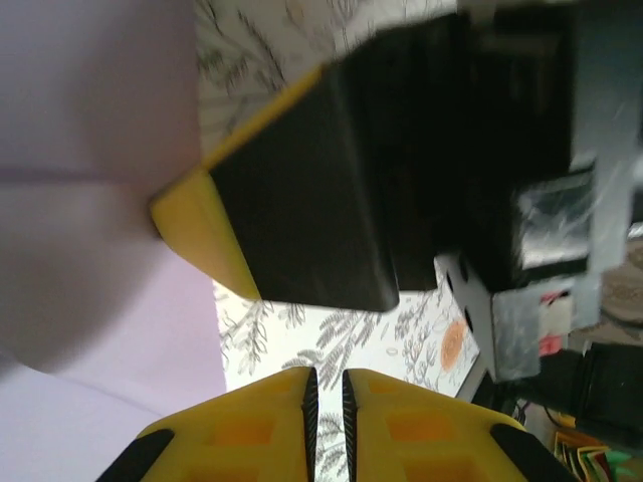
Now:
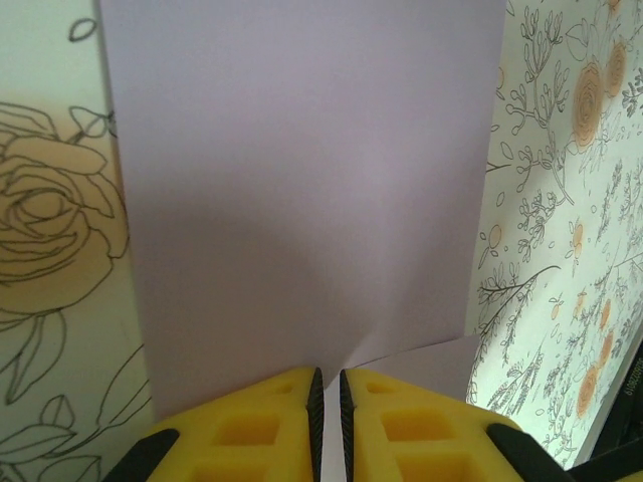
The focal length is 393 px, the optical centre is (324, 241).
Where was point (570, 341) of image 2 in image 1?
hidden
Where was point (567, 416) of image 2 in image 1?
[429, 364]
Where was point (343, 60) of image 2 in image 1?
out of view
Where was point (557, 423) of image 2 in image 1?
[417, 368]
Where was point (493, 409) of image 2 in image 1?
[329, 334]
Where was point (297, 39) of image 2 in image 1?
out of view
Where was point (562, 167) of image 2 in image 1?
hidden
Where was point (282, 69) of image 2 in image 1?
out of view
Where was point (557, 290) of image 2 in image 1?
hidden
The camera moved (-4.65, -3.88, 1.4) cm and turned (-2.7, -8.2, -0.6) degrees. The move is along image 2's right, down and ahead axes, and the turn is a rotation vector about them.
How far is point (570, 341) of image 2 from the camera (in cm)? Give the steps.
In image 1: hidden, so can't triangulate
Depth by eye: about 23.0 cm
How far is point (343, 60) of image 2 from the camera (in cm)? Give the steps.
In image 1: out of view, so can't triangulate
Depth by eye: about 8.5 cm
